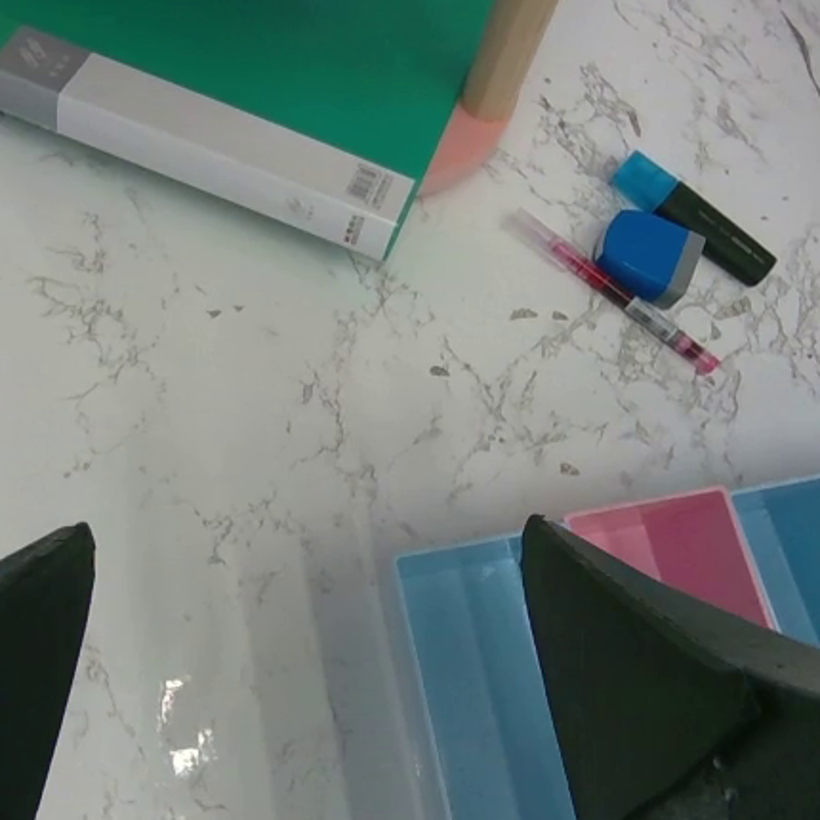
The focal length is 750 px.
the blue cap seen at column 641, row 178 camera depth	43.7 cm
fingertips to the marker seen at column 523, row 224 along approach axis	29.8 cm
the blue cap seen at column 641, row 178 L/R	Right
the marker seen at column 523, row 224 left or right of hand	Right
